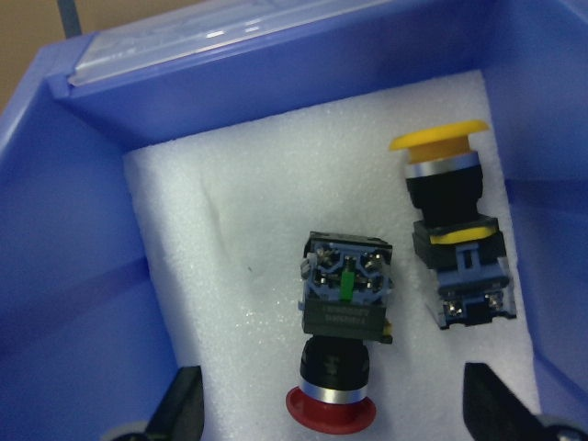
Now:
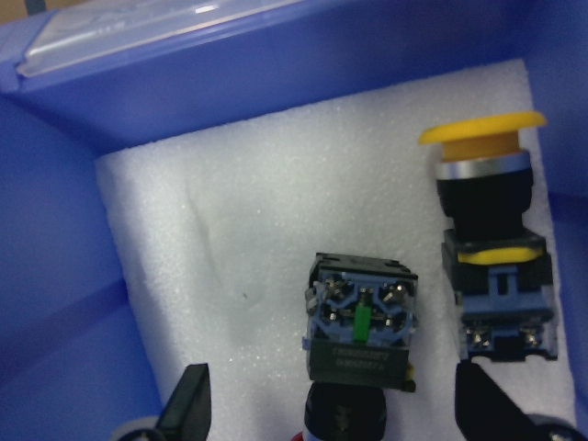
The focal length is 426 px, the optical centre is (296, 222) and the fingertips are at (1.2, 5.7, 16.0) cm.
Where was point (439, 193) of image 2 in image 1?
[408, 189]
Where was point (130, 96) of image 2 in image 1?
[156, 101]
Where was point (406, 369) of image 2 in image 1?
[384, 325]
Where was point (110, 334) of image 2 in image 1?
[130, 304]
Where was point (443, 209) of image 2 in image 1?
[412, 203]
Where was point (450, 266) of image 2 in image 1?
[424, 248]
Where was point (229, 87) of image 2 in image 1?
[237, 94]
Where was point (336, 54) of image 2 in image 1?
[326, 68]
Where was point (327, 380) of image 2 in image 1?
[317, 333]
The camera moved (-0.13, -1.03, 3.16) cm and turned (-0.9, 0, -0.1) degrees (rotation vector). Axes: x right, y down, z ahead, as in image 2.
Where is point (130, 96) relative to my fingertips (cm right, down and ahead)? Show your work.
In image 1: (156, 101)
Lens distortion: small
Corrected for the turn = (156, 101) rotated by (0.9, 0, 0.1) degrees = (156, 93)
Shift in x = 156 - 130 = 26 px
Pixels from centre = 156 - 296 = -140 px
Depth = (focal length * move right - pixels from centre * move ahead) / shift = (426 * (-0.13) - (-140) * 3.16) / 26 = (-55.38 - (-442.4)) / 26 = 387.02 / 26 = 14.9 cm
Right of the camera = (x - centre x) * depth / focal length = (130 - 296) * 14.9 / 426 = -5.8 cm
Down from the camera = (y - centre y) * depth / focal length = (96 - 222) * 14.9 / 426 = -4.4 cm
Offset = (right, down, depth) - fingertips = (-5.8, -4.4, 14.9) - (1.2, 5.7, 16.0) = (-7.0, -10.1, -1.1) cm
Between the fingers? no
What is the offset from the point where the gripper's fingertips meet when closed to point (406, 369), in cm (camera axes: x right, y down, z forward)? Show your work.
In image 1: (384, 325)
Lens distortion: small
Corrected for the turn = (384, 325) rotated by (0.9, 0, 0.1) degrees = (384, 318)
Shift in y = 318 - 369 = -51 px
Pixels from centre = 318 - 222 = 96 px
Depth = (focal length * move down - pixels from centre * move ahead) / shift = (426 * (-1.03) - 96 * 3.16) / (-51) = (-438.78 - 303.36) / (-51) = -742.14 / (-51) = 14.6 cm
Right of the camera = (x - centre x) * depth / focal length = (406 - 296) * 14.6 / 426 = 3.8 cm
Down from the camera = (y - centre y) * depth / focal length = (369 - 222) * 14.6 / 426 = 5.0 cm
Offset = (right, down, depth) - fingertips = (3.8, 5.0, 14.6) - (1.2, 5.7, 16.0) = (2.6, -0.7, -1.4) cm
Between the fingers? maybe
